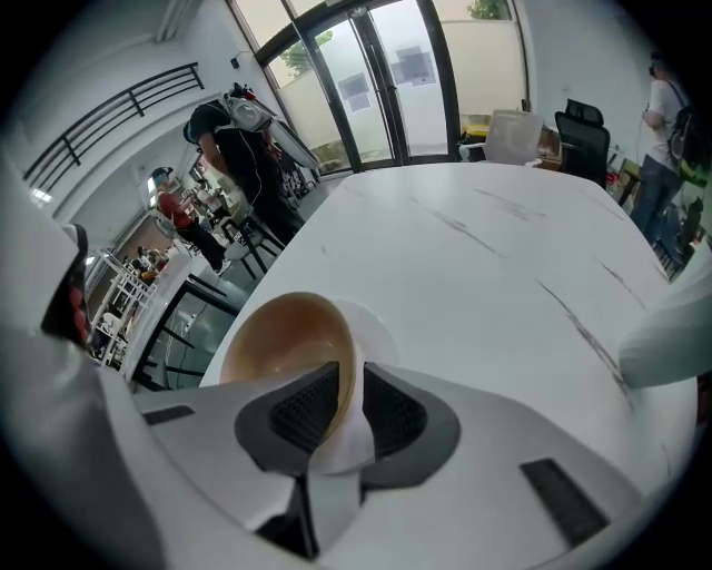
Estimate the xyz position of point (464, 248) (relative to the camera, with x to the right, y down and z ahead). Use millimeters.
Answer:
(130, -38, 175)

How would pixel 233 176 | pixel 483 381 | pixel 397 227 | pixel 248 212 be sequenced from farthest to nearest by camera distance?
pixel 248 212 → pixel 233 176 → pixel 397 227 → pixel 483 381

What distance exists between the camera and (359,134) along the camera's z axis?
7.060 feet

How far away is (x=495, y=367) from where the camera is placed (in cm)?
9.9

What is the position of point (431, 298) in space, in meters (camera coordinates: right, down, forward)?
(0.075, 0.018, 0.154)

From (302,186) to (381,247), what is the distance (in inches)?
129.78

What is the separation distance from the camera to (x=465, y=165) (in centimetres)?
30.6

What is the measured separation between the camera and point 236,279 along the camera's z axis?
1834 millimetres

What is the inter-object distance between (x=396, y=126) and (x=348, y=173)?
46.45 inches

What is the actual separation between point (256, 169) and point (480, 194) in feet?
4.041

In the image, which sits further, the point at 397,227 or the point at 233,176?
the point at 233,176

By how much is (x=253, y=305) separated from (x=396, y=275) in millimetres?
212

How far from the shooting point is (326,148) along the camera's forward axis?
255.4 centimetres

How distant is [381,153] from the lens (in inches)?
90.25

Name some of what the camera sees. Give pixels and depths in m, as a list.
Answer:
- table (490,257): 0.156 m
- bowl (284,340): 0.133 m

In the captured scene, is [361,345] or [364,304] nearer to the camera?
[361,345]

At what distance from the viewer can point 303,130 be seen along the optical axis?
236.2 centimetres

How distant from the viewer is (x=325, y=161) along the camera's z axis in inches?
110.74
